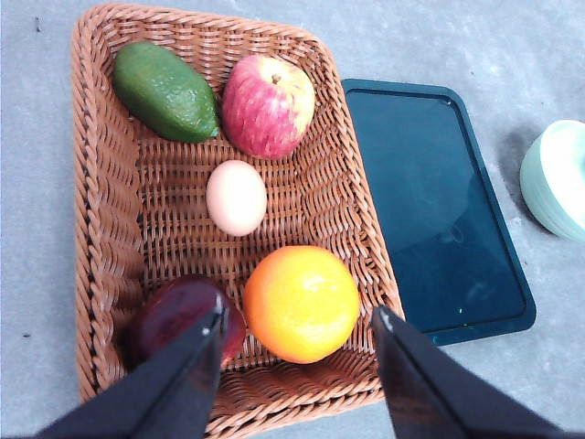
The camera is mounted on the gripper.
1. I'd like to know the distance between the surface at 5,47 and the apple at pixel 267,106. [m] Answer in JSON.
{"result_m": 0.221}
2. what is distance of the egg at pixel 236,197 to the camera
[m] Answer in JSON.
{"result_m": 0.293}
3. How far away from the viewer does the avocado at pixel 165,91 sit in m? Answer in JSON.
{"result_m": 0.291}
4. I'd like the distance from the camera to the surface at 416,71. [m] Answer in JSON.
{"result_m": 0.481}
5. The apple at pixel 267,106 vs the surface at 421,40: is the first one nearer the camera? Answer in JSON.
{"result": true}
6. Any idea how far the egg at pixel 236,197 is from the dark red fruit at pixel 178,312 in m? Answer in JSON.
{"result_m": 0.094}
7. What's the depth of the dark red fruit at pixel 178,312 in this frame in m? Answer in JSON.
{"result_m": 0.231}
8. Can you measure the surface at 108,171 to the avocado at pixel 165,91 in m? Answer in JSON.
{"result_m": 0.069}
